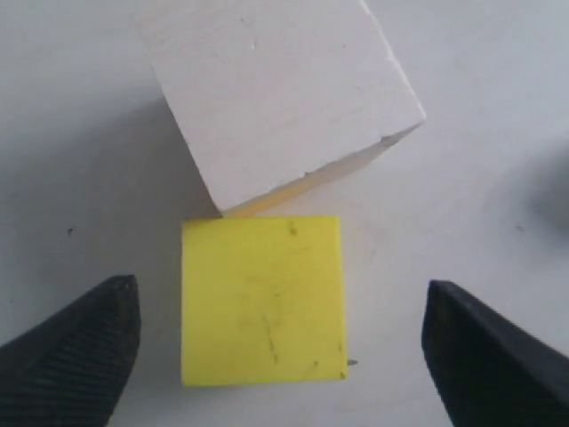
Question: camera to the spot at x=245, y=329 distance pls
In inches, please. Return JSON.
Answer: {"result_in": 6.1}

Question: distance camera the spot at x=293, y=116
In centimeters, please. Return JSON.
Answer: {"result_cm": 14.8}

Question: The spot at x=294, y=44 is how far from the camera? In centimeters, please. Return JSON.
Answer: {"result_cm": 15.2}

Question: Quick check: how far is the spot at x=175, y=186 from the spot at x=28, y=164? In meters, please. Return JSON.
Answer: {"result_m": 0.072}

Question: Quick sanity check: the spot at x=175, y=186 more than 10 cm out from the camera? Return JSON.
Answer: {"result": true}

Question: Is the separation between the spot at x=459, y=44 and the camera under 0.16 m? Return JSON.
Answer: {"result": false}

